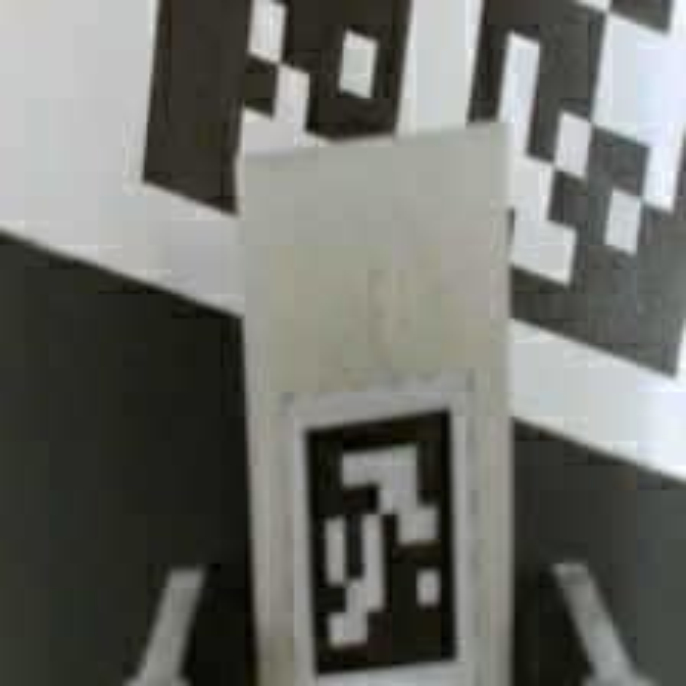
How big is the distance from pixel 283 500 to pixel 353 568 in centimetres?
1.2

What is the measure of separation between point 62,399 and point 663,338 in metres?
0.12

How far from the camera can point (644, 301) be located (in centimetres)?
9.9

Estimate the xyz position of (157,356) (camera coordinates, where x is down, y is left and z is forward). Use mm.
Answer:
(2, 39, 100)

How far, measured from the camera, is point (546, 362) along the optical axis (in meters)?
0.10

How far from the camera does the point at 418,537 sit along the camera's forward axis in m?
0.07

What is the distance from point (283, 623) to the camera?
62 millimetres

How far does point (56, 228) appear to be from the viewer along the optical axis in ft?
0.32

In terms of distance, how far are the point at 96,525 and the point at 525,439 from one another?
0.09 meters

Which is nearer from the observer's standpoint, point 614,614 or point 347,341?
point 347,341

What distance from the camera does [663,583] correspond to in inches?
4.04

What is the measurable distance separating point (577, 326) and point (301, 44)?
0.06 m

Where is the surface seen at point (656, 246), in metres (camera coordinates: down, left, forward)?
(-0.010, -0.062, 0.098)

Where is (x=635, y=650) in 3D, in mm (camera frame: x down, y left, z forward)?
(38, -62, 104)

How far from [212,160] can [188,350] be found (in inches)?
0.88

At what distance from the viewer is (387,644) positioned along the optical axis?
71 millimetres

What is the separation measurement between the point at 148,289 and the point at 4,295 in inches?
1.17

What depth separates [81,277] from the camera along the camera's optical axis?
0.10 m

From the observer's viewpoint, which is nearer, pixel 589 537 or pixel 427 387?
pixel 427 387

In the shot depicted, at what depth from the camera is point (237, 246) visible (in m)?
0.10
